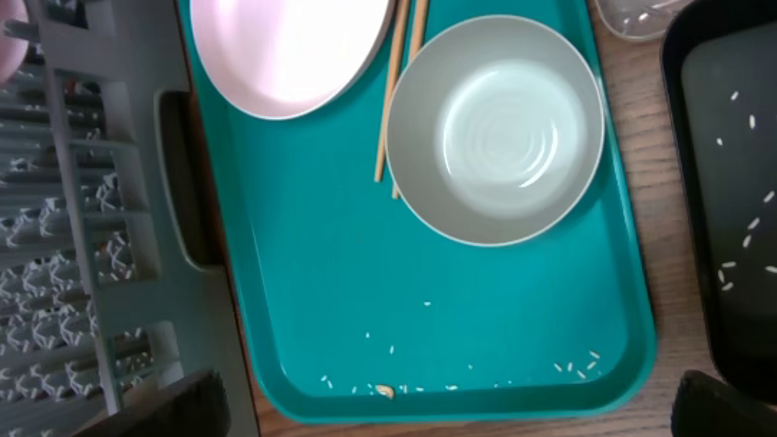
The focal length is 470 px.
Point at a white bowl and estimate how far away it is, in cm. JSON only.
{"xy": [499, 109], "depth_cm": 28.3}
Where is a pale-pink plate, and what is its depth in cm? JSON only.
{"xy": [290, 22], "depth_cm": 34.7}
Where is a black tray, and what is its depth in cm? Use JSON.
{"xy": [754, 36], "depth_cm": 23.0}
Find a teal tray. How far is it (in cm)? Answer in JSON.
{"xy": [399, 309], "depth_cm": 32.7}
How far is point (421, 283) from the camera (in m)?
0.319
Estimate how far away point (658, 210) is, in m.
0.255
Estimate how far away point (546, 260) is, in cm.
28.2
